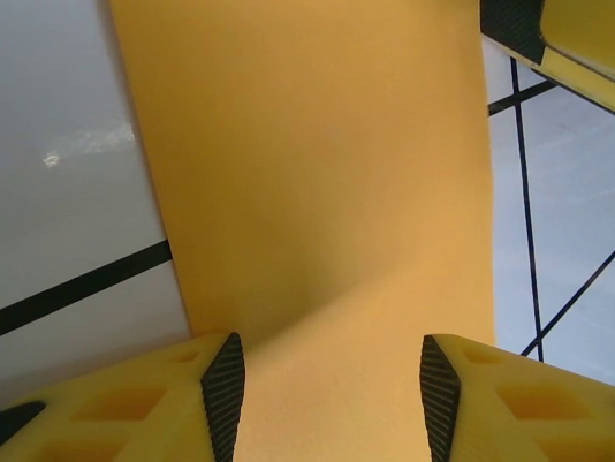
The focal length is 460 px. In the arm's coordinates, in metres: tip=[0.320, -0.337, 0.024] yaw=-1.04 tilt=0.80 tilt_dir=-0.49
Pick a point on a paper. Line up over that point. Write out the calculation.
Paper: pixel (327, 139)
Where the gripper would land: (288, 332)
Offset right in the picture ≈ 0.011 m
Offset up in the picture ≈ 0.045 m
Picture right, in the arm's axes = (cos(yaw), sin(yaw)) = (cos(-1.04), sin(-1.04)) = (0.506, -0.862)
Picture up, in the arm's axes = (-sin(yaw), cos(yaw)) = (0.862, 0.506)
Move = offset right * picture right + offset up * picture up = 0.011 * (0.506, -0.862) + 0.045 * (0.862, 0.506) = (0.044, 0.013) m
Target = tip + move = (0.320, -0.337) + (0.044, 0.013) = (0.364, -0.324) m
Length of the move = sqrt(0.044^2 + 0.013^2) = 0.046 m
Already lined up (within 0.02 m)? 0.046 >= 0.02, so no
